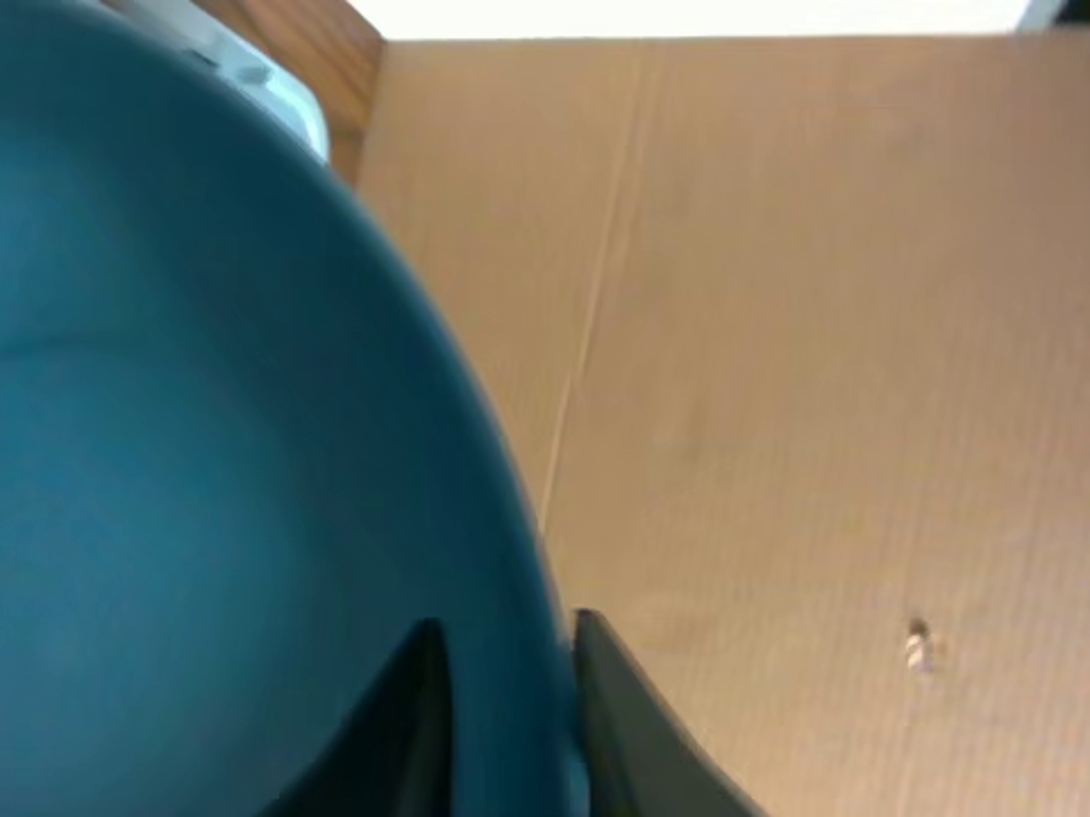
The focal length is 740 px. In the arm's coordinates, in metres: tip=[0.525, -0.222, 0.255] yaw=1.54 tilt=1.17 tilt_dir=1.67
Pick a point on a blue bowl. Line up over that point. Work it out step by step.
Blue bowl: at (146, 486)
Spot straight below the gripper: (27, 542)
Gap right in the picture ≈ 0.012 m
Gap up in the picture ≈ 0.008 m
Picture right, in the arm's axes = (cos(yaw), sin(yaw)) = (cos(1.54), sin(1.54)) = (0.031, 1.000)
Picture up, in the arm's axes = (-sin(yaw), cos(yaw)) = (-1.000, 0.031)
Move = gap right × picture right + gap up × picture up = 0.012 × (0.031, 1.000) + 0.008 × (-1.000, 0.031) = (-0.008, 0.012) m
Goal = tip + move = (0.525, -0.222) + (-0.008, 0.012) = (0.517, -0.210) m
Length of the move = √((-0.008)² + 0.012²) = 0.014 m
Lined up before moving (within 0.02 m)? 0.014 < 0.02, so yes
